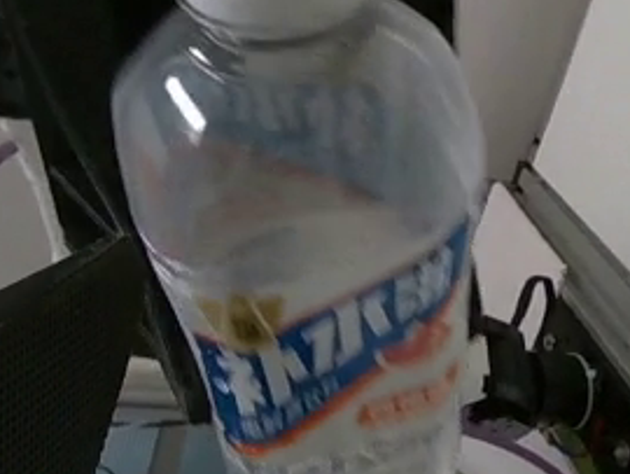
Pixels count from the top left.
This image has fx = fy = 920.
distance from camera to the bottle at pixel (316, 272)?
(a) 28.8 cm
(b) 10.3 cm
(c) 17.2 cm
(c) 17.2 cm
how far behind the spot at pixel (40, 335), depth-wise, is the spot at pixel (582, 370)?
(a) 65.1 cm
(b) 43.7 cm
(a) 65.1 cm
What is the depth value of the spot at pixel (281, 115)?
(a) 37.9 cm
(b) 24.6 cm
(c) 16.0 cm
(c) 16.0 cm
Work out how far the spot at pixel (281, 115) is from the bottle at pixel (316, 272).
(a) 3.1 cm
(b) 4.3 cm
(a) 3.1 cm
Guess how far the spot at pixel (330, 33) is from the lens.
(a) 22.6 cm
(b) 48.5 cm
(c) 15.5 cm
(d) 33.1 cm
(c) 15.5 cm
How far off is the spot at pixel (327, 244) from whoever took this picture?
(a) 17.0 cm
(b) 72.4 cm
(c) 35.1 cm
(a) 17.0 cm
